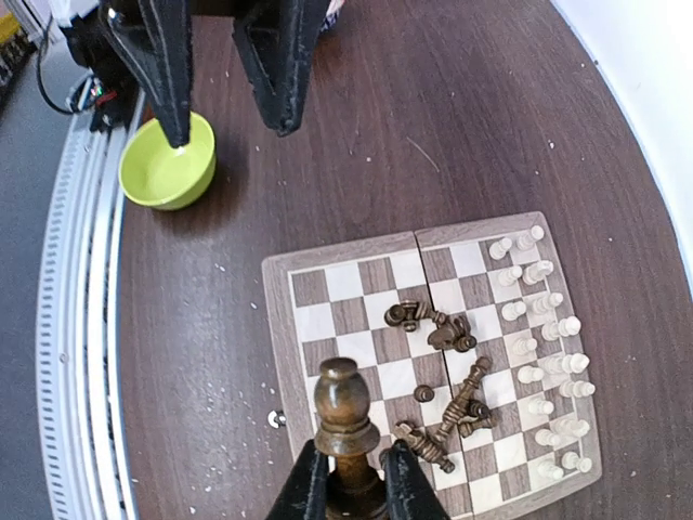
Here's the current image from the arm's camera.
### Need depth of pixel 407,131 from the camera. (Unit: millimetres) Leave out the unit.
403

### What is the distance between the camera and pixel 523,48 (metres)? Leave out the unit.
0.462

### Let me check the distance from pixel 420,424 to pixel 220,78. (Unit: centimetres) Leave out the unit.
46.9

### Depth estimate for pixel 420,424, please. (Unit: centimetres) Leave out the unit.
28.6

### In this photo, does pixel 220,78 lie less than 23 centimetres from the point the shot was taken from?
Nope

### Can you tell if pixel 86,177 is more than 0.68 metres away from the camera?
Nope

